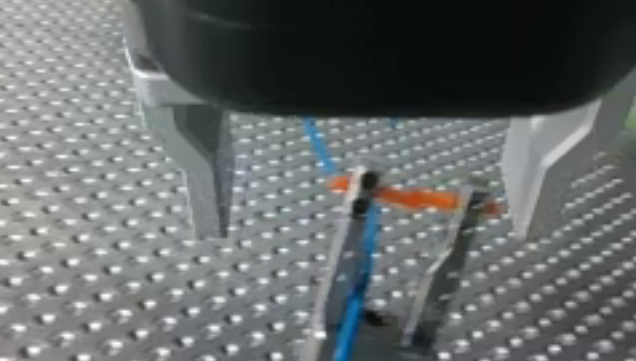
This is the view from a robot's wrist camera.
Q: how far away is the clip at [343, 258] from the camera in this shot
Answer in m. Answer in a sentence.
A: The clip at [343, 258] appears at a camera distance of 0.186 m.
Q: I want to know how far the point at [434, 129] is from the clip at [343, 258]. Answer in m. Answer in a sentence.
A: The actual distance between the point at [434, 129] and the clip at [343, 258] is close to 0.422 m.
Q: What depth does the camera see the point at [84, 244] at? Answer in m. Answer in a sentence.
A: The point at [84, 244] lies at roughly 0.399 m from the camera.
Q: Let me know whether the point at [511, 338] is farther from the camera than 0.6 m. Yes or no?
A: No
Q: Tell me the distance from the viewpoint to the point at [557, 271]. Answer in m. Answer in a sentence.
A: From the lens, the point at [557, 271] is about 0.471 m away.
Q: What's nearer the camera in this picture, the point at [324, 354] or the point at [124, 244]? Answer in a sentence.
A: The nearer to the camera, of the point at [324, 354] and the point at [124, 244], is the point at [324, 354].
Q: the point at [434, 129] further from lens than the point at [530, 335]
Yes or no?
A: Yes
